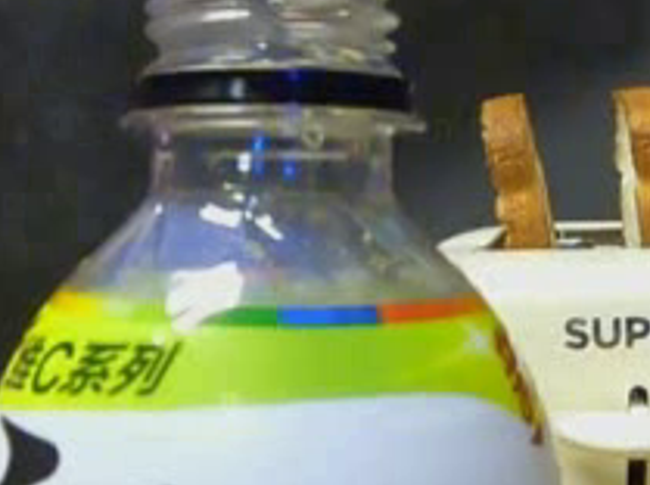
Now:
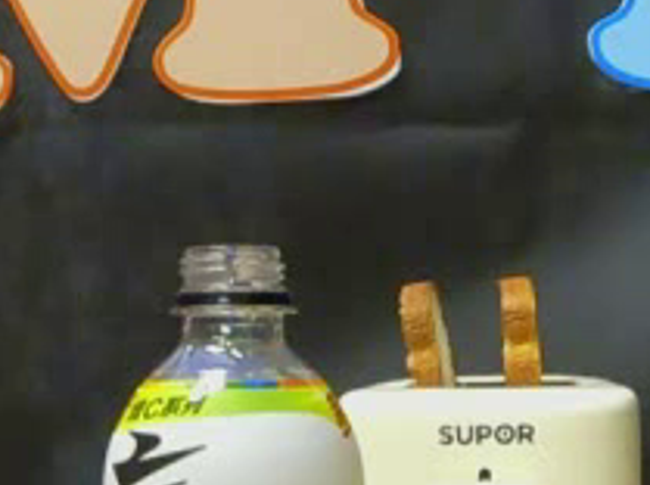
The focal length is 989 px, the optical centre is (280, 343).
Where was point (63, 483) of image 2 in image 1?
hidden
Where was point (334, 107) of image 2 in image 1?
out of view
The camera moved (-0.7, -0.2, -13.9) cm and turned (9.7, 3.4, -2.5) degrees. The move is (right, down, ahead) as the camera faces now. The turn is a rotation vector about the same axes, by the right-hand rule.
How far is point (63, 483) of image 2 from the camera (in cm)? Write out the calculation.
Match in image 1: hidden, so can't triangulate
Depth by eye ≈ 64.1 cm
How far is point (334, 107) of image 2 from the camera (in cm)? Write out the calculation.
Match in image 1: out of view, so can't triangulate
Depth by eye ≈ 57.6 cm
